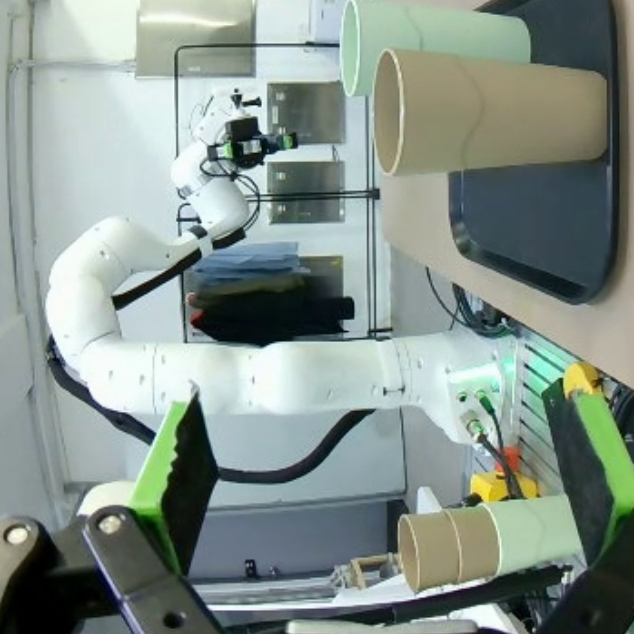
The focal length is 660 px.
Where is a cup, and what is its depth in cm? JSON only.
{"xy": [375, 24], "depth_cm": 51.6}
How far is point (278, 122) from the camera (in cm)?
448.6
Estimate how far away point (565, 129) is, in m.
0.43
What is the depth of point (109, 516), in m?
0.10
